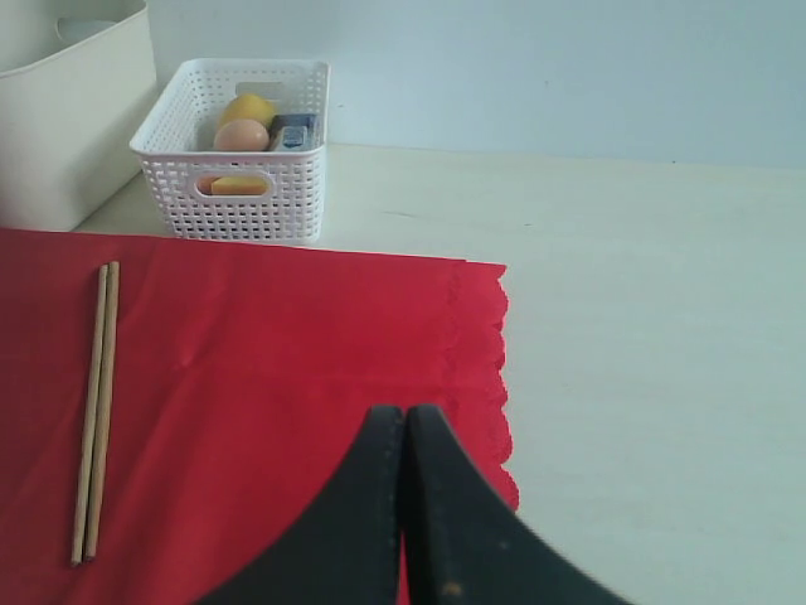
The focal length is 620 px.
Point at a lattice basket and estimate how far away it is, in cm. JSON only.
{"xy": [171, 141], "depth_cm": 56.3}
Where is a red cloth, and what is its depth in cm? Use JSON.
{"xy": [258, 352], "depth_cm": 41.7}
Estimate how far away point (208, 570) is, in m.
0.302
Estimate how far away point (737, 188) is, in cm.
62.3
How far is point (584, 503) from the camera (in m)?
0.340
